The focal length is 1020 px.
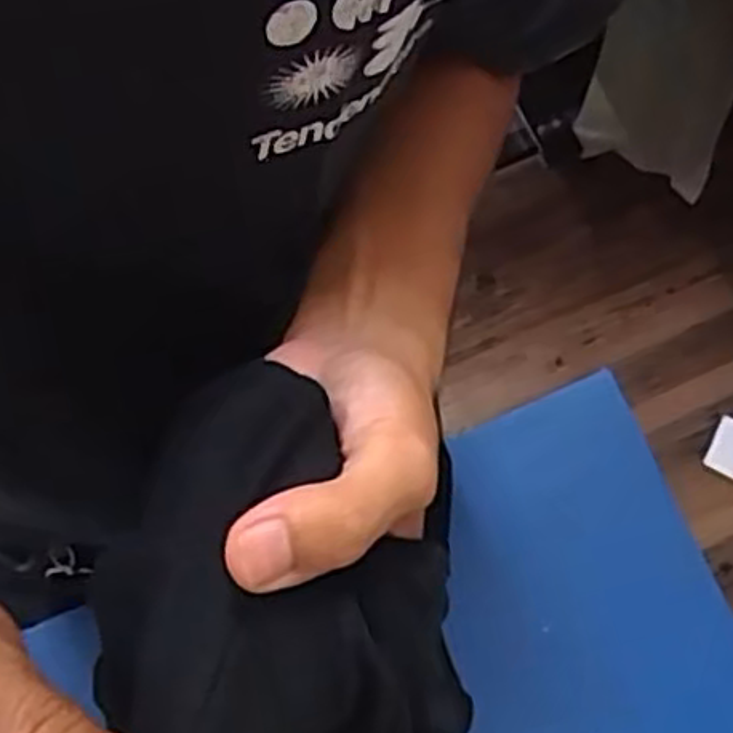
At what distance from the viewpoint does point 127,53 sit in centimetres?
36.2

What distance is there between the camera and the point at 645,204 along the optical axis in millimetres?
1739

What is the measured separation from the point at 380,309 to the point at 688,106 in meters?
1.227

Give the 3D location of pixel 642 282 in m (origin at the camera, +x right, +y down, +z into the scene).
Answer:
(0.460, -0.140, 1.709)

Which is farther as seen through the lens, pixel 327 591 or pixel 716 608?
pixel 716 608

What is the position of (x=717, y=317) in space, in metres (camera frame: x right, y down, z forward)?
(0.570, -0.079, 1.668)

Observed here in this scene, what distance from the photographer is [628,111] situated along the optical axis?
4.681 feet

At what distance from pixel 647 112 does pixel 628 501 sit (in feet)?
2.788

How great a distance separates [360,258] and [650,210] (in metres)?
1.473

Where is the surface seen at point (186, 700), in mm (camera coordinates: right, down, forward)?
(-42, 78, 237)

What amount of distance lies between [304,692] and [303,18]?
0.581 ft

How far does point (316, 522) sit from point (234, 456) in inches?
1.31

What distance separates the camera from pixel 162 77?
367 mm

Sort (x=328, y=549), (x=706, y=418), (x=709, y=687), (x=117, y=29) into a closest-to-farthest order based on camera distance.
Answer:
(x=328, y=549)
(x=117, y=29)
(x=709, y=687)
(x=706, y=418)

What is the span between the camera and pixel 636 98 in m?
1.422

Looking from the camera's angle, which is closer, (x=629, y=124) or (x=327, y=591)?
(x=327, y=591)

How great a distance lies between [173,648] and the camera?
0.243 m

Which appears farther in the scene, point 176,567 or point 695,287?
point 695,287

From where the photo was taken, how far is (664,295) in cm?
169.1

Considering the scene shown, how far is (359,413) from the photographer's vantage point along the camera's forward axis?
0.902ft

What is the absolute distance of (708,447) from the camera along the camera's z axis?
1618mm

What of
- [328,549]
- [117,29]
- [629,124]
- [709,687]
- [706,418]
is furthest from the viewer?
[706,418]

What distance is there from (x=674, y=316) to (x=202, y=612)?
1.541m
